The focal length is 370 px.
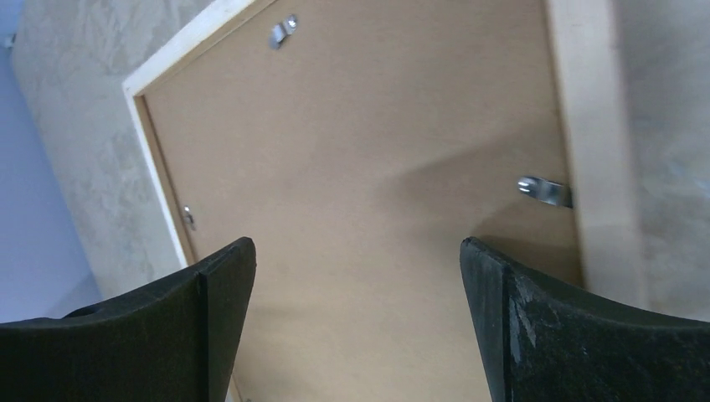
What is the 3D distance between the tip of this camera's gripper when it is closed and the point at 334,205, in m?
0.064

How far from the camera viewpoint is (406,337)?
0.204 m

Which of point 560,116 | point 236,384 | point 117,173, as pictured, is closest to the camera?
point 560,116

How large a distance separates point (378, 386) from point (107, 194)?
1.426ft

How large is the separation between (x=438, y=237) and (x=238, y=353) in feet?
0.876

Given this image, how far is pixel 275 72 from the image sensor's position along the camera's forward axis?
0.692 ft

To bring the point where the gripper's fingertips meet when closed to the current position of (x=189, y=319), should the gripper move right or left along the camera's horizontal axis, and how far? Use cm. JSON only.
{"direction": "left", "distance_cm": 4.2}

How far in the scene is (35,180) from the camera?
2.038 ft

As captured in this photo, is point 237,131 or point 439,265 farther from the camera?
point 237,131

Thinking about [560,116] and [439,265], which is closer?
[560,116]

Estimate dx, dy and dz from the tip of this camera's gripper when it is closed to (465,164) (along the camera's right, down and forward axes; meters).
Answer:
(0.046, -0.033, 0.005)

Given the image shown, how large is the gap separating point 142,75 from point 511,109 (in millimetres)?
294

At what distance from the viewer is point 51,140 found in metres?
0.563

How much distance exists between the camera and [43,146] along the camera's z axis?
0.630m

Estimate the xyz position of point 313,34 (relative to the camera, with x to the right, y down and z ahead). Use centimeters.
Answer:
(-2.5, -8.9, 18.6)

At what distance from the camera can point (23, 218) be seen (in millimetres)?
606

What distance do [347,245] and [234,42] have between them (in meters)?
0.145

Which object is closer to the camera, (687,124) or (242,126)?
(687,124)

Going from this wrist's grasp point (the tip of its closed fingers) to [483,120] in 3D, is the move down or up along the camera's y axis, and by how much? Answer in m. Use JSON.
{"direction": "up", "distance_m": 0.050}

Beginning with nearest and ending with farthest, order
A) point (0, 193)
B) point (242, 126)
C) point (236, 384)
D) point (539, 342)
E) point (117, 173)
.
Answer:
point (539, 342), point (242, 126), point (236, 384), point (117, 173), point (0, 193)

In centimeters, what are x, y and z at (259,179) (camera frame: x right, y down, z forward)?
(-6.9, -1.9, 24.7)

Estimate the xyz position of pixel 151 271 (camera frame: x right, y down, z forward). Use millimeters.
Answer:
(-258, 79, 442)

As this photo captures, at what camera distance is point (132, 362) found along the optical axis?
69mm

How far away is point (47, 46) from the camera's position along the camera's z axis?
451 mm

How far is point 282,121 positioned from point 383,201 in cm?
8.2

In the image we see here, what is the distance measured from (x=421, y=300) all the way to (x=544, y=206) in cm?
8.1

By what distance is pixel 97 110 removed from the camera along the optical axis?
1.328 feet
